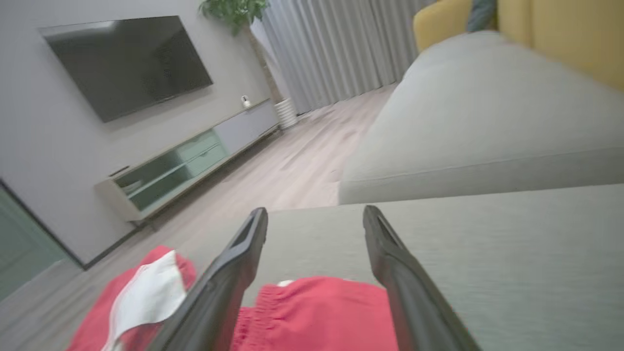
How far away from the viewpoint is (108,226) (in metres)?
1.89

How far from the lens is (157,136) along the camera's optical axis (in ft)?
7.32

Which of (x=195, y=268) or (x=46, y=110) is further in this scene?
(x=46, y=110)

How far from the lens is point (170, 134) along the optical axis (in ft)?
7.65

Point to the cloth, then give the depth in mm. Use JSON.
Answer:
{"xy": [317, 311], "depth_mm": 167}

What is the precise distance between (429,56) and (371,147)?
135.7 centimetres

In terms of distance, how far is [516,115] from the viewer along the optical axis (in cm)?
43.2

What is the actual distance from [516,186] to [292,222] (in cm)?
36.9

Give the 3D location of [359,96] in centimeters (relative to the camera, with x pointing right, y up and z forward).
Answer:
(67.6, 141.0, 343.7)

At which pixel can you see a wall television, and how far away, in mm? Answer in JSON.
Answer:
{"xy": [126, 63], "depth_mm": 1973}

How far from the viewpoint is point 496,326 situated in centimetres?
15.5

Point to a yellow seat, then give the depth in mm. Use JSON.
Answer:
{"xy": [560, 29], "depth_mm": 703}

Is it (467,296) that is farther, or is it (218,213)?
(218,213)

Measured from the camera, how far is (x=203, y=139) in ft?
7.42

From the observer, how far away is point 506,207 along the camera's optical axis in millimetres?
250

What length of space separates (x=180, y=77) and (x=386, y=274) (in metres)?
2.90

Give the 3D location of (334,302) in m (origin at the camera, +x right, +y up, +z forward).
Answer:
(0.015, -0.074, 0.165)

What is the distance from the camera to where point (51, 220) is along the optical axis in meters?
1.60

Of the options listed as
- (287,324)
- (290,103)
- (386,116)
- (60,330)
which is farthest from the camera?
(290,103)

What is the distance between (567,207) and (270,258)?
1.080ft
